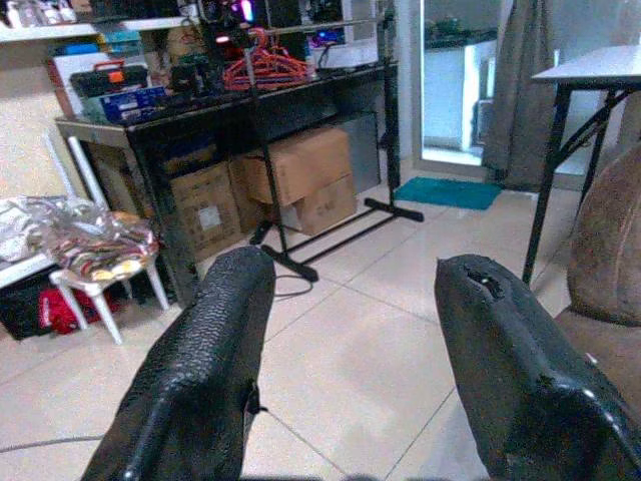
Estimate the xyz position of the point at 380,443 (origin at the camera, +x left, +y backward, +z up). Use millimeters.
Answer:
(-125, -959, -476)

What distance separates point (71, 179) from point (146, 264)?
70.6cm

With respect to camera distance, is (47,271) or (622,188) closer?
(622,188)

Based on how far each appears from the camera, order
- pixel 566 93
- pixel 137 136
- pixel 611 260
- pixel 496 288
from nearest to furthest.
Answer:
1. pixel 496 288
2. pixel 611 260
3. pixel 566 93
4. pixel 137 136

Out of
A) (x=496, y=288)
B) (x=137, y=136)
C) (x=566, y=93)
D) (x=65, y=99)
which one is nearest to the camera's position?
(x=496, y=288)

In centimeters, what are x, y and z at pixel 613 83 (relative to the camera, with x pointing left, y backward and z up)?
(-62.3, -89.0, 34.2)

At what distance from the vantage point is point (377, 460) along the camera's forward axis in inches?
36.39

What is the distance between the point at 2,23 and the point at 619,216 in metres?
1.92

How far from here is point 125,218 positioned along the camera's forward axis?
135.9cm

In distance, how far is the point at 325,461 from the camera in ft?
3.08

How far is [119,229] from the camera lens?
128.7cm

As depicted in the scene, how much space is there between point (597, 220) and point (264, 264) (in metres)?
0.73

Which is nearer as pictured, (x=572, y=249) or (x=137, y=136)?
(x=572, y=249)

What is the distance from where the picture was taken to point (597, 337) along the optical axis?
2.223 feet

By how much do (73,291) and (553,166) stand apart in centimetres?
157.4

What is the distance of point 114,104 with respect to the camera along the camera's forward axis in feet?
4.87

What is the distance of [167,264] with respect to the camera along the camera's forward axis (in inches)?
56.81

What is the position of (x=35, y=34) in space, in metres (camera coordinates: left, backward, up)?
(1.031, -1.440, 0.729)

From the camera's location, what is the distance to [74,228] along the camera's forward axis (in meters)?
1.22

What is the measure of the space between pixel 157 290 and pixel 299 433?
786 mm

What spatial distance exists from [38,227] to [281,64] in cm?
97.2

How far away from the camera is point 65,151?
5.568ft

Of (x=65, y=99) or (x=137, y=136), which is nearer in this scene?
(x=137, y=136)
